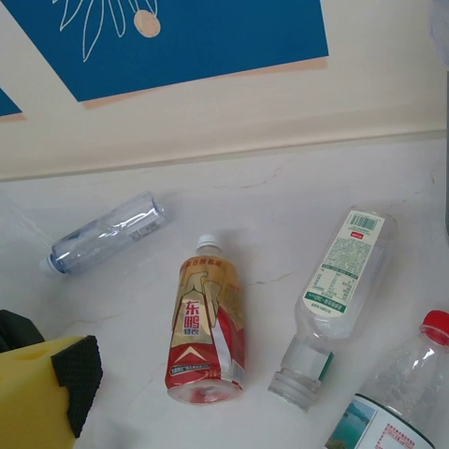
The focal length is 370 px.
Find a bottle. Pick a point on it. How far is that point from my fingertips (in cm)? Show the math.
Where the fingertips would meet: at (279, 356), depth ~ 9.4 cm
Bottle: at (328, 306), depth ~ 33.1 cm
Ahead = object depth - fingertip depth = 33.1 - 9.4 = 23.7 cm
Right of the fingertips ~ 4.8 cm
Down from the fingertips ~ 4.0 cm
Distance = sqrt(ahead**2 + right**2 + down**2) = sqrt(23.7**2 + 4.8**2 + 4.0**2) = 24.5 cm
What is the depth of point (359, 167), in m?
0.514
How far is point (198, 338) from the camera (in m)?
0.347
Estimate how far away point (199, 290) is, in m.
0.378
